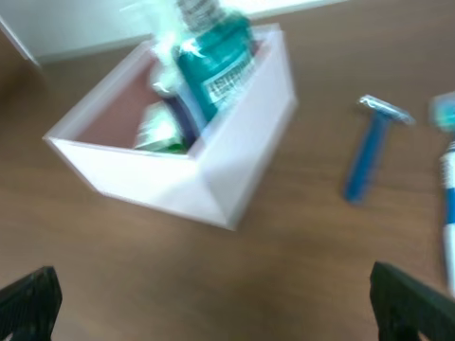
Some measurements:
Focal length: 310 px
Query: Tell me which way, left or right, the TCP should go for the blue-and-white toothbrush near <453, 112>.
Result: right
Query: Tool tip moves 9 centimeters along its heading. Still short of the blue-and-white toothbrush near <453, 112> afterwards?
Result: yes
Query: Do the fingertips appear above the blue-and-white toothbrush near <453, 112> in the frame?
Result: no
